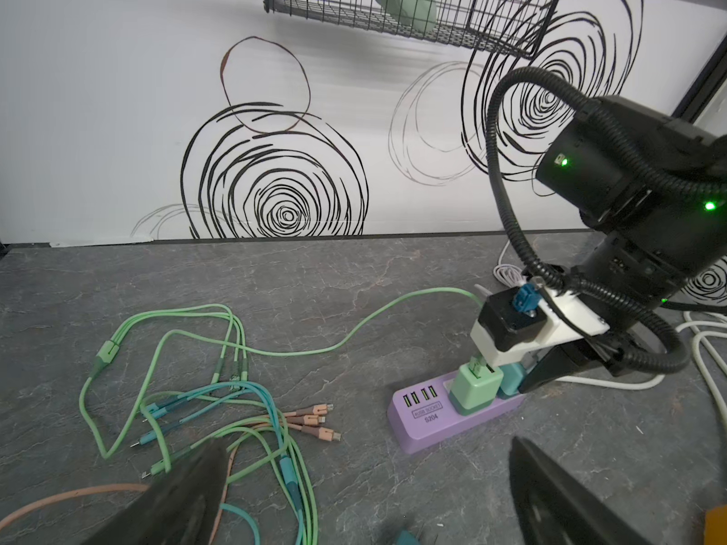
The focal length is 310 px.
How far from the spot at (449, 62) is the teal plug at (512, 378)?
(1) 44 centimeters
(2) 77 centimeters
Answer: (1) 44 centimeters
does the spot at (654, 274) sit further than 40 centimeters away from the lens
(1) Yes
(2) No
Answer: (2) No
I'm checking: the spot at (122, 190) further than 20 centimeters from the camera?
(1) No
(2) Yes
Answer: (2) Yes
Say the depth of the spot at (348, 231).
(1) 61 centimeters
(2) 38 centimeters
Answer: (1) 61 centimeters
what is distance of the teal plug at (512, 378) to the camera
(1) 30 centimeters
(2) 19 centimeters
Answer: (1) 30 centimeters
